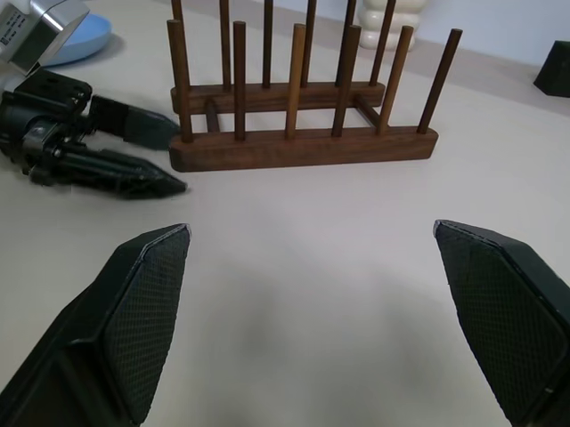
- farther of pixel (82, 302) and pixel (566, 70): pixel (566, 70)
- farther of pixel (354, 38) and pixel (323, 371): pixel (354, 38)
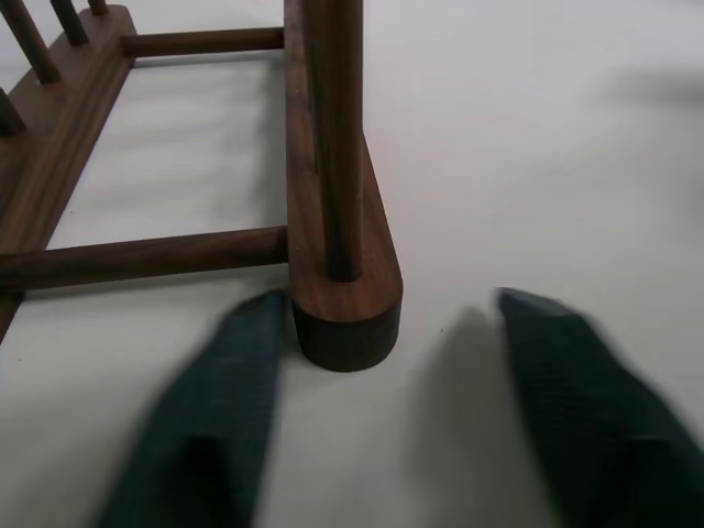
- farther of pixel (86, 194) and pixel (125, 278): pixel (86, 194)
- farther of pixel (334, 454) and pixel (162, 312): pixel (162, 312)
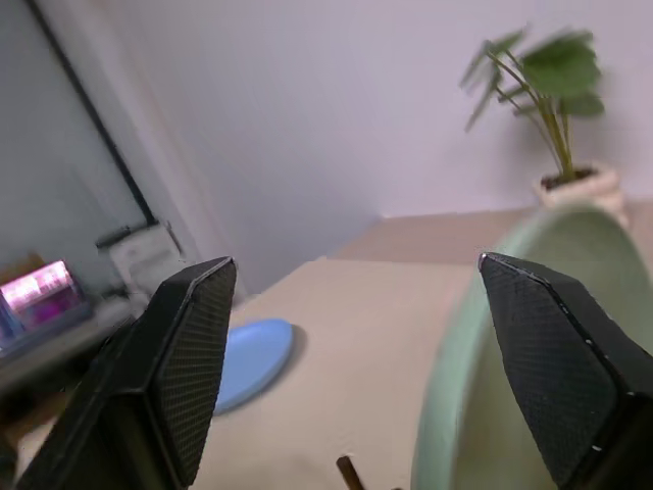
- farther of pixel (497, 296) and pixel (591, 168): pixel (591, 168)
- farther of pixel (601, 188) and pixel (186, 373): pixel (601, 188)
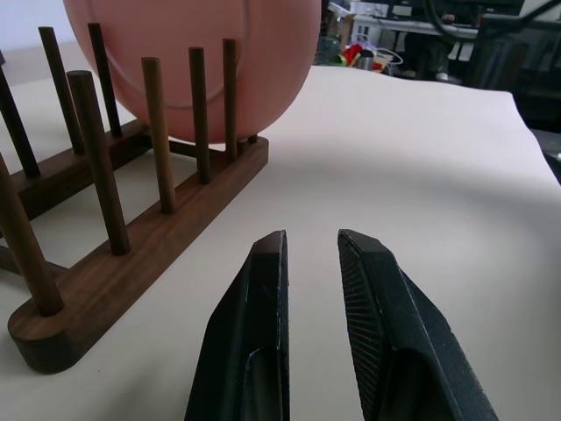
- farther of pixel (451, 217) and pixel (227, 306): pixel (451, 217)
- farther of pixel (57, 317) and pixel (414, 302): pixel (57, 317)
